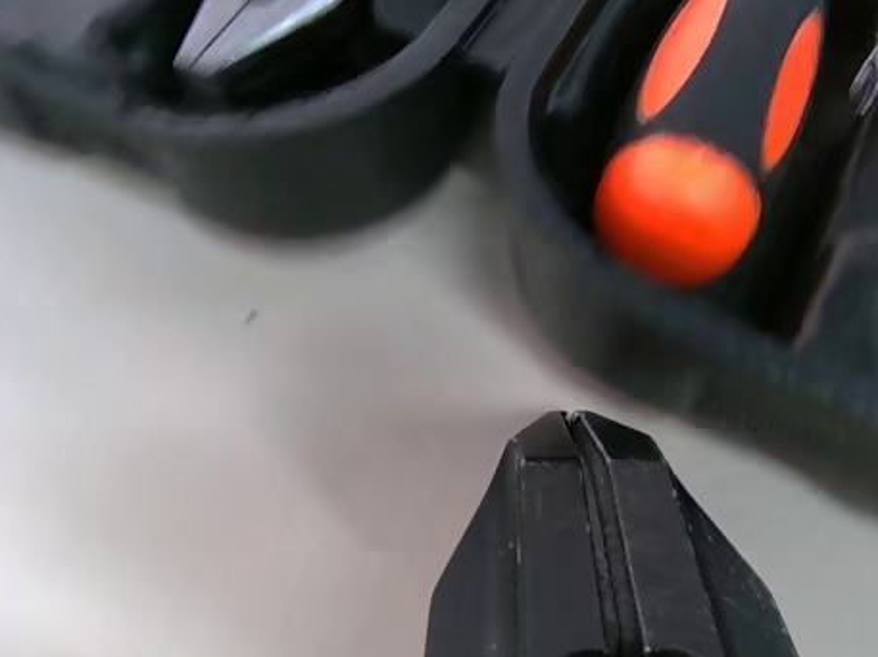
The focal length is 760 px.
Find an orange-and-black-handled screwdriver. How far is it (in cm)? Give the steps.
Position in the image: (723, 95)
Edge pixels: (647, 65), (798, 129)
Size in the image = sqrt((798 - 647)**2 + (129 - 65)**2) = 164 px
Physical size ~ 2.1 cm
Depth = focal length * physical size / size in the image = 760 * 2.1 / 164 = 9.7 cm
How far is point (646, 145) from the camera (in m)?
0.09
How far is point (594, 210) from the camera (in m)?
0.10
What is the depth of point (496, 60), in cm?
10.0
